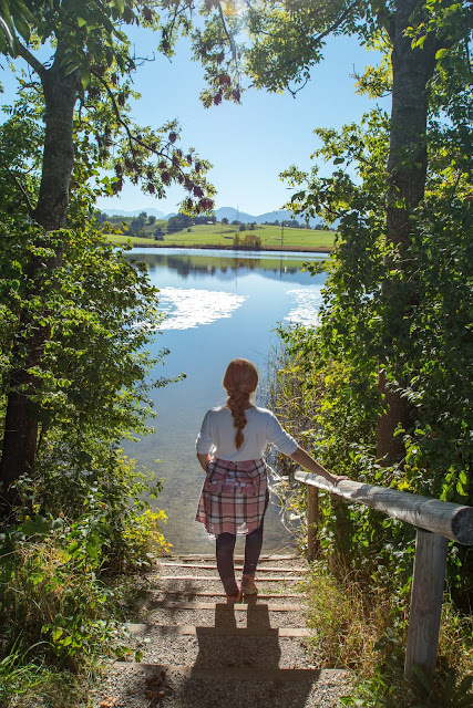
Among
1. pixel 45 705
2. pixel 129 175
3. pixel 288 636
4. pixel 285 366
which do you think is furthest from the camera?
pixel 285 366

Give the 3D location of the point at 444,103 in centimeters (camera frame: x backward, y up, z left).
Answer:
(-333, 155, -129)

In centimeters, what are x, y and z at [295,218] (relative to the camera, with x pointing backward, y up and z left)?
(-491, 124, -54)

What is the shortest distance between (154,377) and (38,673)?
43.5ft

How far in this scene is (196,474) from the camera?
945 centimetres

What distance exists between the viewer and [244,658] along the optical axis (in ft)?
9.61

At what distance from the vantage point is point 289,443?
337cm

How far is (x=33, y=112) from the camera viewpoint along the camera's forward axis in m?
5.25

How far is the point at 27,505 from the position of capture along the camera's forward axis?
13.1 feet

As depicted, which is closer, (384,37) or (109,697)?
(109,697)

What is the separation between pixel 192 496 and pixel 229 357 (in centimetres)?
989

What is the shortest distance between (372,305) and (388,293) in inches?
5.1

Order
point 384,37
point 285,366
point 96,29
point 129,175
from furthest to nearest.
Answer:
point 285,366
point 129,175
point 384,37
point 96,29

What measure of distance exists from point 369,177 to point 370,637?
3054 millimetres

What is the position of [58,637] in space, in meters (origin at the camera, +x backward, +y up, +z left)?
(-2.46, -1.30, 0.81)

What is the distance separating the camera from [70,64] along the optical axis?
107 inches

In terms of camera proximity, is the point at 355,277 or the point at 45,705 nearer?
the point at 45,705

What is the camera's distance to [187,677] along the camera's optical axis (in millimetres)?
2598

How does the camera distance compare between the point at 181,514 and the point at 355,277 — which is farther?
the point at 181,514

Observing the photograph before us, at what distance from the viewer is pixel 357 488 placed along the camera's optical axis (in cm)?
317

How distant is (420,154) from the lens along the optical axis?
13.6 ft

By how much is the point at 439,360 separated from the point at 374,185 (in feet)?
5.02

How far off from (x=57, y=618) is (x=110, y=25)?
270cm
